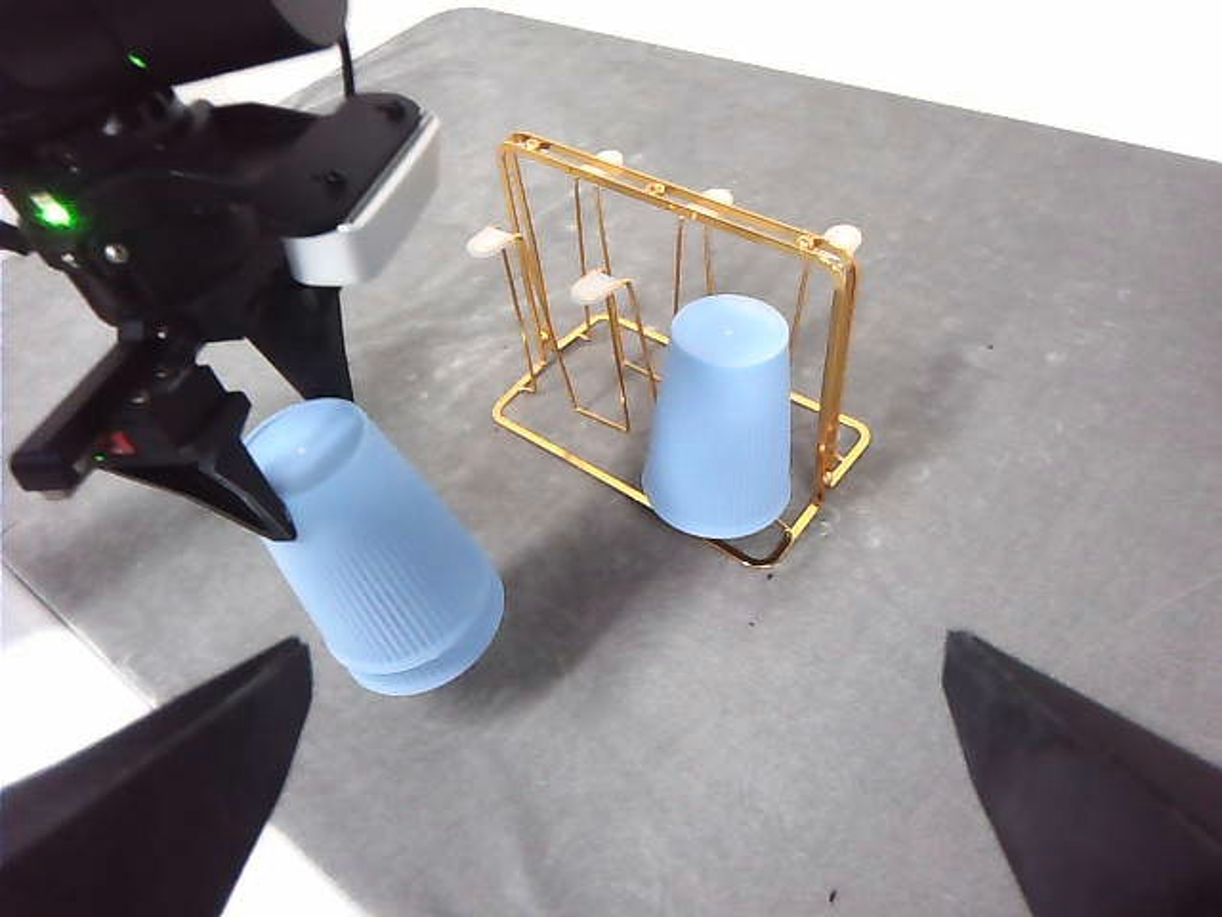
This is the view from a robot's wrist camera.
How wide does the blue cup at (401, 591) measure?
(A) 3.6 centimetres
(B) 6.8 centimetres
B
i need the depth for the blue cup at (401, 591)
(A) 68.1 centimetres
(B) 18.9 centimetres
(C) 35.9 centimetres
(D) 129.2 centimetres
C
